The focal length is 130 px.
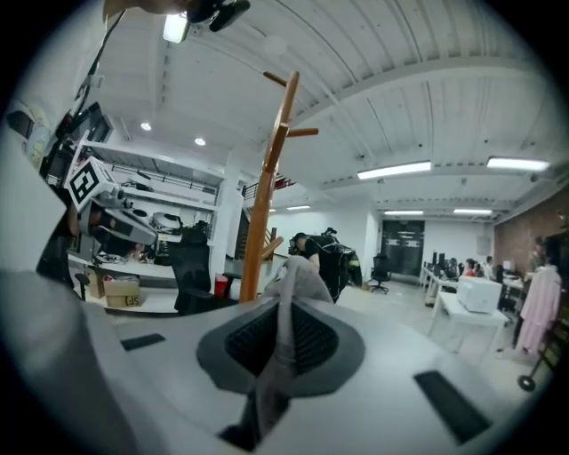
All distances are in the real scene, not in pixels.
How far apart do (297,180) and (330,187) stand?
97.4cm

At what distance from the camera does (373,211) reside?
12.695 feet

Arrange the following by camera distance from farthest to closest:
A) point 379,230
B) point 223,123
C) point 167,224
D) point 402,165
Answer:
point 379,230 → point 223,123 → point 402,165 → point 167,224

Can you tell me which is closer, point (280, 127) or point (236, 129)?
point (280, 127)

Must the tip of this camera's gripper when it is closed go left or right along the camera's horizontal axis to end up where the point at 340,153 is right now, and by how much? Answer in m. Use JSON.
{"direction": "right", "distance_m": 1.036}

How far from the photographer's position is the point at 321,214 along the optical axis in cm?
472.5

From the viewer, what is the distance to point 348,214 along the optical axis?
4013mm

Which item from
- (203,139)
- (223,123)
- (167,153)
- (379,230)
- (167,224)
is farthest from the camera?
(379,230)

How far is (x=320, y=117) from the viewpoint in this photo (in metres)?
1.312

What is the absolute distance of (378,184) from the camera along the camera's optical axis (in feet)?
9.198

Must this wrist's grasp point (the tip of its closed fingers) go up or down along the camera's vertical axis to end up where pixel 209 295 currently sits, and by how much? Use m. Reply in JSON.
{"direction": "down", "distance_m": 0.408}

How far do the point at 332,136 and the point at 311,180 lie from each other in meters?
1.574

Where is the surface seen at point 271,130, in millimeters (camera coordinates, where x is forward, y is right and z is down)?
(1879, -210, -1593)

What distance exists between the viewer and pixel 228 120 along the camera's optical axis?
5.528 feet

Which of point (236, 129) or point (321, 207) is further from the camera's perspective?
point (321, 207)

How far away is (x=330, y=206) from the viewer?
449.4 cm

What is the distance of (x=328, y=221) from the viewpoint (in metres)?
4.497

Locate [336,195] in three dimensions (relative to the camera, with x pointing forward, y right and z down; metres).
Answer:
(4.011, 1.636, -1.063)

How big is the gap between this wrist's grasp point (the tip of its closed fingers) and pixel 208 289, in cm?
156.5

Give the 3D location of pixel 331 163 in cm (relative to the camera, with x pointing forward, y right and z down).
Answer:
(253.7, 96.4, -136.2)

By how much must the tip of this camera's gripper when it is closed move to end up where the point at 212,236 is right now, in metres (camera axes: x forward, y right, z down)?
(1.797, -1.101, 0.071)

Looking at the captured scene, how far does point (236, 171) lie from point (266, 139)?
0.785 meters

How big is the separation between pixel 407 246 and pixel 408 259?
0.437 meters

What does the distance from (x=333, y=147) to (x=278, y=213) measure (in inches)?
144.88

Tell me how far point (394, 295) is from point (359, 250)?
1577 mm

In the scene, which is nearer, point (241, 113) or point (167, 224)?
point (167, 224)

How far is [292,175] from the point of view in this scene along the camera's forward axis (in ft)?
9.687
